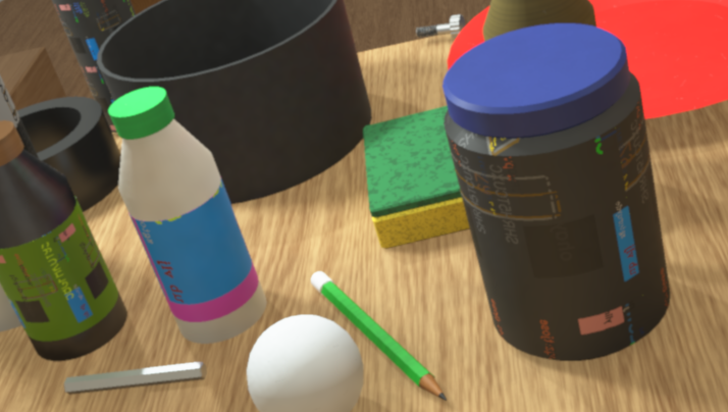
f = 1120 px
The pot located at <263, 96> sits 0.695 metres from the camera.
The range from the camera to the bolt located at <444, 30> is 0.854 metres.
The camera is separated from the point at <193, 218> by 0.570 metres.
